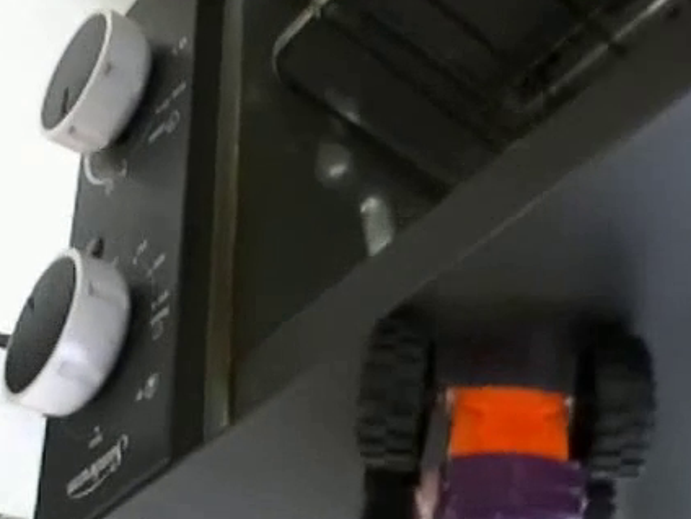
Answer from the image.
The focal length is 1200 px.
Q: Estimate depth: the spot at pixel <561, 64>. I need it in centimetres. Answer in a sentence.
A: Seen from the camera, the spot at pixel <561, 64> lies at a depth of 34.4 cm.
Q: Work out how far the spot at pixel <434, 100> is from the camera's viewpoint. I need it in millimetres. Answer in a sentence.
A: From where the picture was taken, the spot at pixel <434, 100> is about 363 mm away.
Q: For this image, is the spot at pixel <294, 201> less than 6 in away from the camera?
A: No.
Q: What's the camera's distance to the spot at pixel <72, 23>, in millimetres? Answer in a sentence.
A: From the lens, the spot at pixel <72, 23> is about 442 mm away.
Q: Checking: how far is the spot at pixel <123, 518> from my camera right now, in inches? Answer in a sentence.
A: The spot at pixel <123, 518> is at a depth of 11.4 in.
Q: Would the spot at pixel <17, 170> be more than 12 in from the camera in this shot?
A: Yes.
